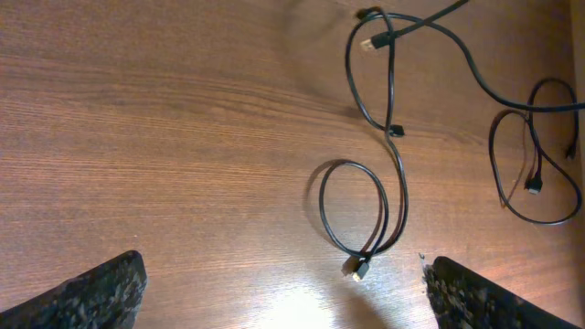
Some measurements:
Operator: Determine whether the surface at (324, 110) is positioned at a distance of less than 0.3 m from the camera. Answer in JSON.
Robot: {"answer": false}
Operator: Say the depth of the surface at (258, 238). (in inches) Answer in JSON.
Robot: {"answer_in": 13.5}
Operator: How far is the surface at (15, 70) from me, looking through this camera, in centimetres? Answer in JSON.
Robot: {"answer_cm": 25.7}
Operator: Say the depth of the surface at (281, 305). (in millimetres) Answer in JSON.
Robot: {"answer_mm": 348}
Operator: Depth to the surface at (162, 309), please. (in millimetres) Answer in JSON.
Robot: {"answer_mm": 294}
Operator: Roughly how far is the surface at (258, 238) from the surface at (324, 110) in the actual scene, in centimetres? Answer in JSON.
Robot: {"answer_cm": 18.5}
